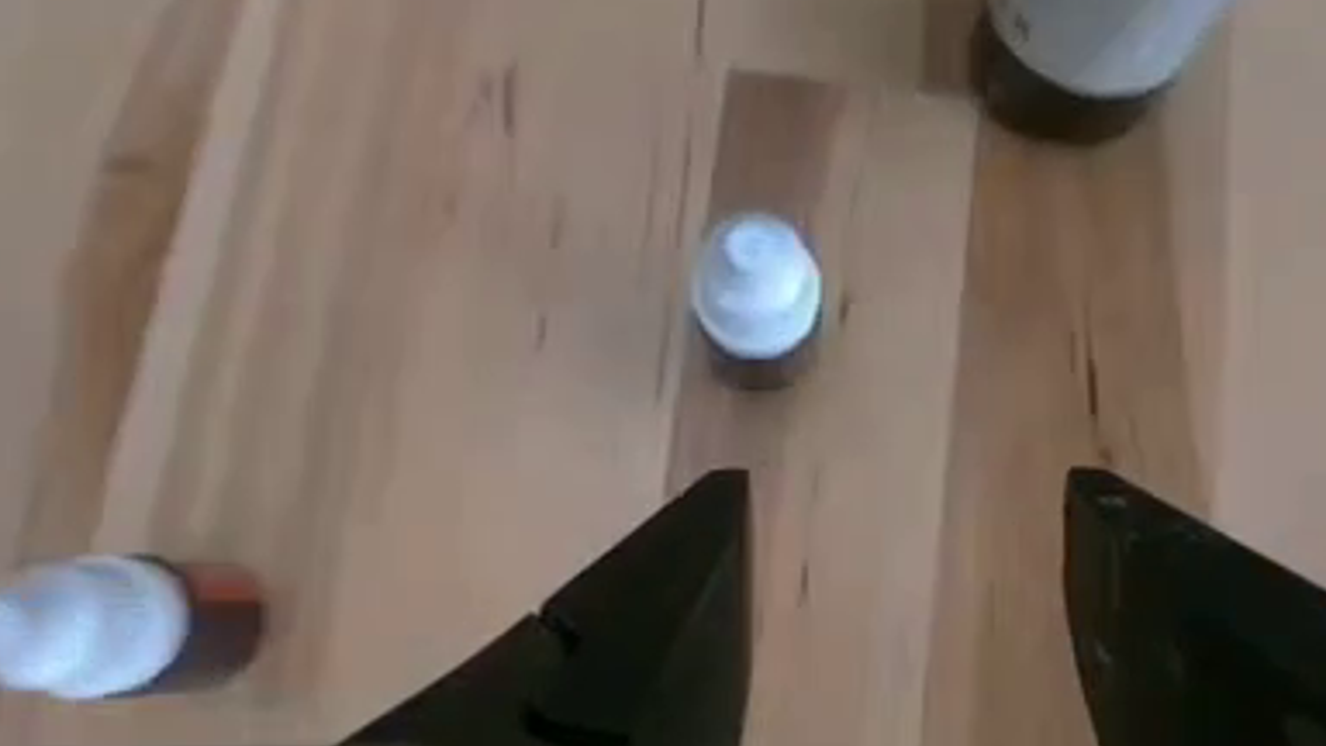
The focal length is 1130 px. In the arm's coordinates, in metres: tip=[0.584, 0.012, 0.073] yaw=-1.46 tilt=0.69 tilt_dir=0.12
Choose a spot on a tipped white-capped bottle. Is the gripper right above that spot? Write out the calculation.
Tipped white-capped bottle: at (101, 626)
Going straight down, the gripper lands at: (878, 589)
Error right in the picture ≈ -0.098 m
Error up in the picture ≈ -0.009 m
Picture right, in the arm's axes = (cos(yaw), sin(yaw)) = (cos(-1.46), sin(-1.46)) = (0.111, -0.994)
Picture up, in the arm's axes = (-sin(yaw), cos(yaw)) = (0.994, 0.111)
Move = error right × picture right + error up × picture up = -0.098 × (0.111, -0.994) + (-0.009) × (0.994, 0.111) = (-0.020, 0.096) m
New position = tip + move = (0.584, 0.012) + (-0.020, 0.096) = (0.564, 0.108) m
Distance to move = √((-0.020)² + 0.096²) = 0.098 m
Lined up (within 0.02 m)? 0.098 ≥ 0.02, so no
